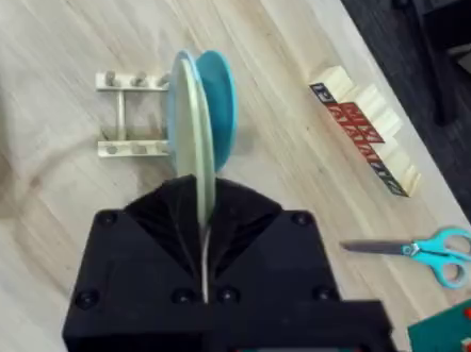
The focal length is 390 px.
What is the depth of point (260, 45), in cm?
44.2
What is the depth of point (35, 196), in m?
0.395
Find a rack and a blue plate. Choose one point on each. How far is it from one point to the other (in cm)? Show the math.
Rack: at (134, 114), depth ≈ 41.2 cm
Blue plate: at (217, 97), depth ≈ 33.9 cm
Difference in the image plane ≈ 8.5 cm
Depth difference = 41.2 − 33.9 = 7.3 cm
Total distance = √(difference in the image plane² + depth difference²) = √(8.5² + 7.3²) = 11.2 cm
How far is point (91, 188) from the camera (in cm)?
40.8
